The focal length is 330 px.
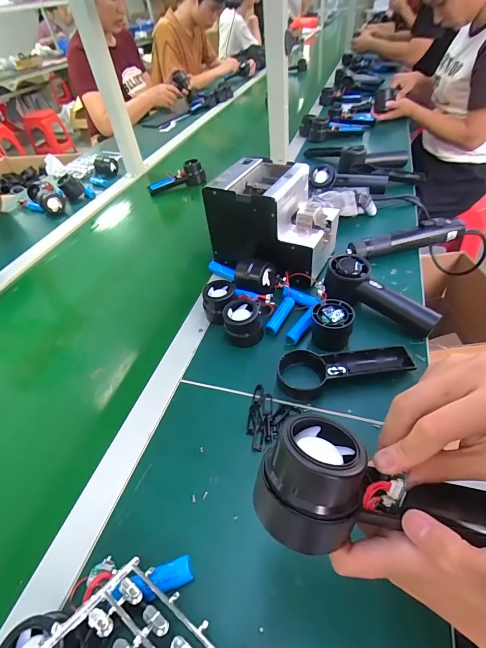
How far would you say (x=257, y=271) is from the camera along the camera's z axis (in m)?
0.51

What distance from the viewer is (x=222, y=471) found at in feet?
1.14

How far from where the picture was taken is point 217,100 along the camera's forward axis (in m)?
1.37

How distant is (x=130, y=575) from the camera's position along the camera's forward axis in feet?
0.88

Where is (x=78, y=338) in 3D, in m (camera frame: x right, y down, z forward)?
(-0.527, 0.046, 1.057)

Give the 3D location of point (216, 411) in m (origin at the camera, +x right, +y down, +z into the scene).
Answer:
(-0.032, 0.106, 0.401)

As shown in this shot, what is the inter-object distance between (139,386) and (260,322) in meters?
0.92

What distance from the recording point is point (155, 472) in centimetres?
35.1

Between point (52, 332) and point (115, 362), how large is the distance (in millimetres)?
238

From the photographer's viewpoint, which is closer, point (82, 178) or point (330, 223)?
point (330, 223)

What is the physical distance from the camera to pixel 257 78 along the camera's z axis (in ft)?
6.33

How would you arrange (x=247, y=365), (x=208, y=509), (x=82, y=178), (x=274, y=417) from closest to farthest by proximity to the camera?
(x=208, y=509)
(x=274, y=417)
(x=247, y=365)
(x=82, y=178)

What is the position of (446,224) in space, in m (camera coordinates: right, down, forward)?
(0.335, -0.164, 0.543)

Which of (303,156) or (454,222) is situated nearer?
(454,222)

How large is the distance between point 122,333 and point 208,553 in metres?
0.94

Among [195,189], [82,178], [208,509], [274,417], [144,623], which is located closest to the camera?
[144,623]

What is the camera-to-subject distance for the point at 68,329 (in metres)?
1.02

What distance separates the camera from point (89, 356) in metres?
1.10

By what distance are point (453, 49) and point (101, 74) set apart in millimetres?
1045

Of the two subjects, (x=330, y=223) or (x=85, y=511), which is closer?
(x=85, y=511)

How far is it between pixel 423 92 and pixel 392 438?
1.40m

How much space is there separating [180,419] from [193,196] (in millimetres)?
666

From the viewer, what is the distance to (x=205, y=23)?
5.503 ft
